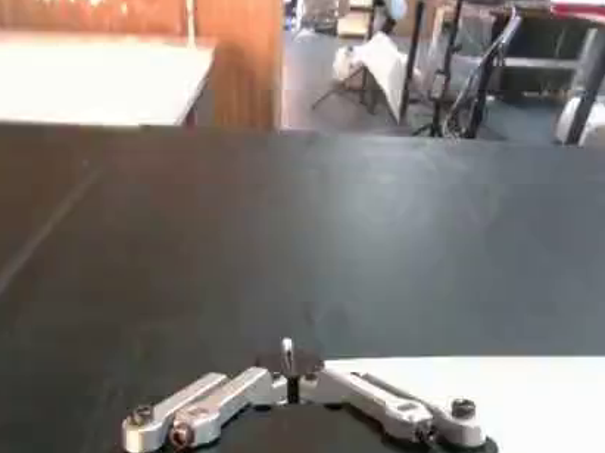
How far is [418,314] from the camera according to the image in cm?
29.2

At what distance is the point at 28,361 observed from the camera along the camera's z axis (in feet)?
0.79

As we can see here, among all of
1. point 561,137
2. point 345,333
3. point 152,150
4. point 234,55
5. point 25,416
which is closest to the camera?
point 25,416

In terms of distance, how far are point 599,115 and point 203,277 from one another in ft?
9.66

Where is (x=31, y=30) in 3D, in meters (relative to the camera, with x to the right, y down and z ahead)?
(-0.652, -0.474, 1.131)

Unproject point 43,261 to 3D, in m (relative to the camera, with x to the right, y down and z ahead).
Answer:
(-0.178, 0.024, 0.319)

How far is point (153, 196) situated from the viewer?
0.41 metres

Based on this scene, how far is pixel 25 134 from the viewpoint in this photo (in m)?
0.52

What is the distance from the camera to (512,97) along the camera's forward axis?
375.0 centimetres

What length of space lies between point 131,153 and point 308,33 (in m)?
5.63

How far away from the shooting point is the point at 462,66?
2.87 metres

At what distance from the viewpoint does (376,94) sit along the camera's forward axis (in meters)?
3.79

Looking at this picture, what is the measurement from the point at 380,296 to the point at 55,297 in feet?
0.66

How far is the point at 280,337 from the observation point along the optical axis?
26.8cm

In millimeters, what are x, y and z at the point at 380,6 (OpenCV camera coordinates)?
(575, -1642, 3731)

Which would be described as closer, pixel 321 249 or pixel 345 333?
pixel 345 333

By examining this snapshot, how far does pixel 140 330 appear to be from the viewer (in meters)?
0.27

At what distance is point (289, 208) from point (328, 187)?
0.05 meters

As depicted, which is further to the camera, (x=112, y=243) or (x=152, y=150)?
(x=152, y=150)

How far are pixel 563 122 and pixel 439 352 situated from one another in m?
3.14

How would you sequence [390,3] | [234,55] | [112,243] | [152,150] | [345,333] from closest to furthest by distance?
[345,333] < [112,243] < [152,150] < [234,55] < [390,3]

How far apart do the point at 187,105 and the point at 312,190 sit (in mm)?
311
